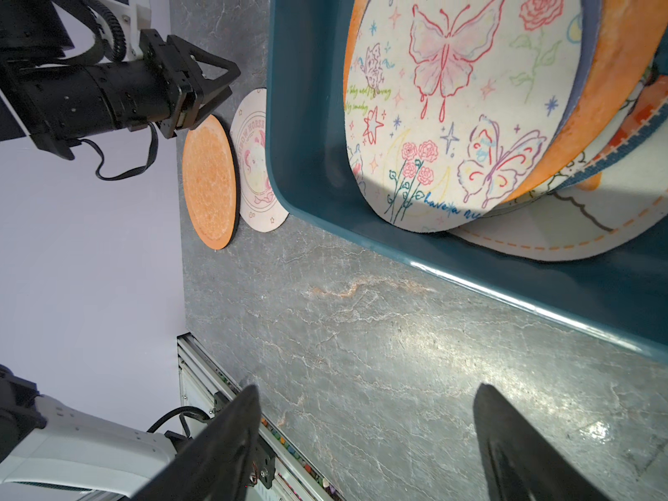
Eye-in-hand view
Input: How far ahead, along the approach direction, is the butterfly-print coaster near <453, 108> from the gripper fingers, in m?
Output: Approx. 0.142m.
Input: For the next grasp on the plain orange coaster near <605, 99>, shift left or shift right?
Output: The answer is right.
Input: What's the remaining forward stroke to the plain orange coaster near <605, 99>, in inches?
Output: The plain orange coaster near <605, 99>: 3.9in.
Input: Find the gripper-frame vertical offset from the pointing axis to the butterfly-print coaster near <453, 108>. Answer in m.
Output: It's 0.081m up in the gripper's frame.
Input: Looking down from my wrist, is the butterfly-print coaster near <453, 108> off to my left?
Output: nope
